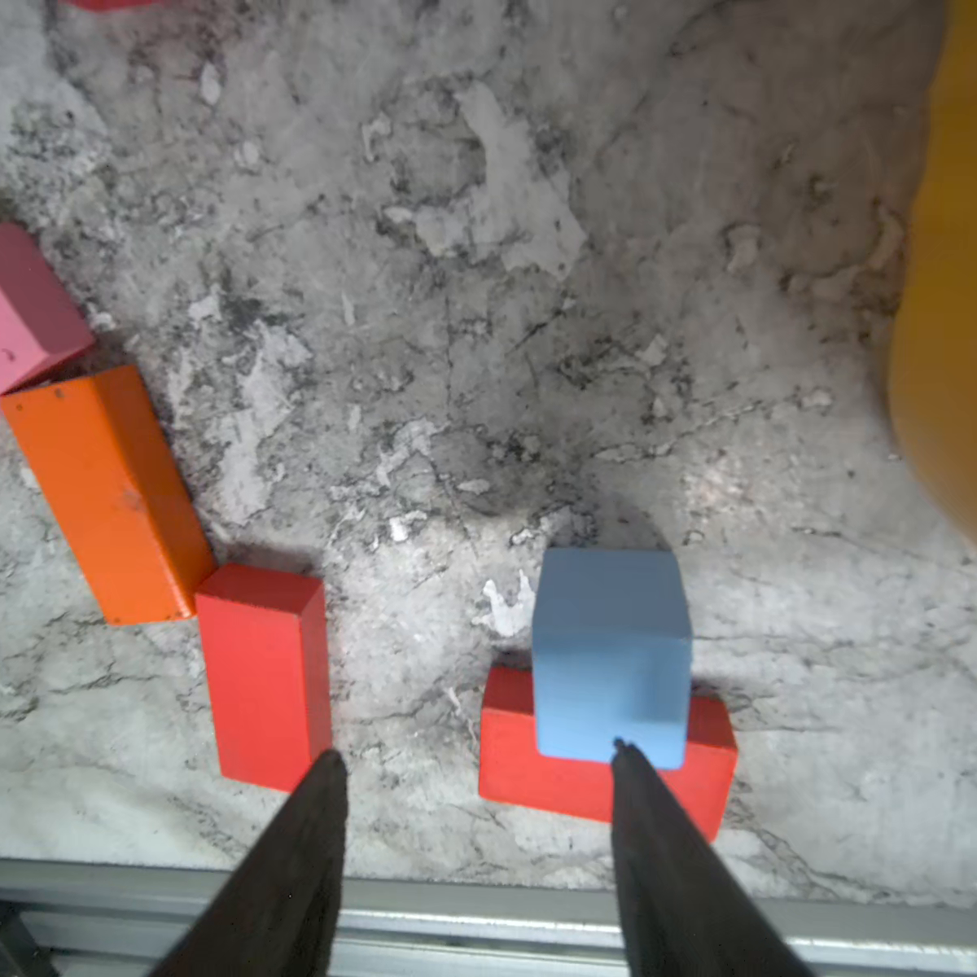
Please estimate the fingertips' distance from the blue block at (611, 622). approx 1.4 in
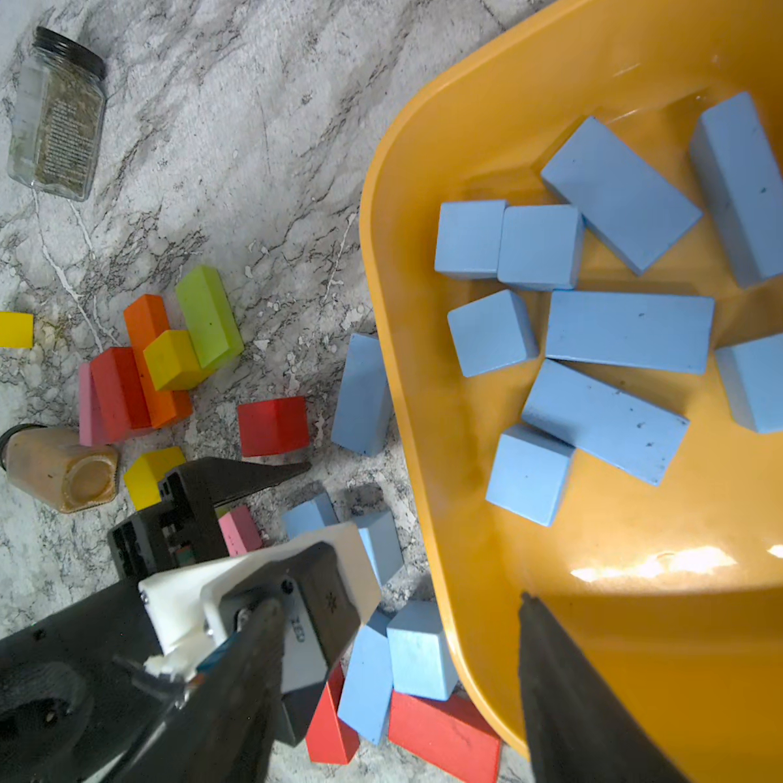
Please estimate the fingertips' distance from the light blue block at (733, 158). approx 7.1 in
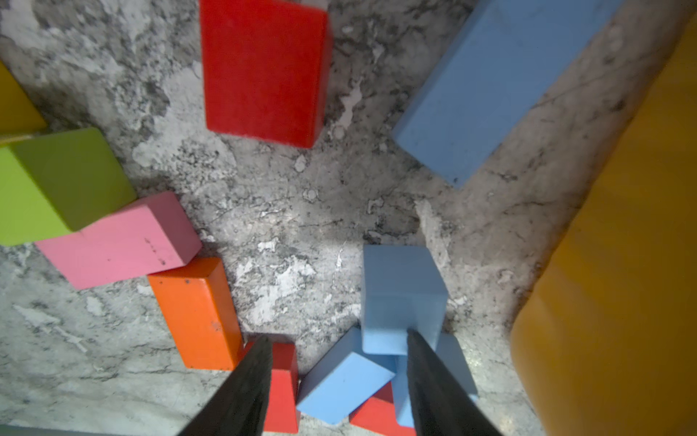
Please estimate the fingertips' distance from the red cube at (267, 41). approx 3.8 in
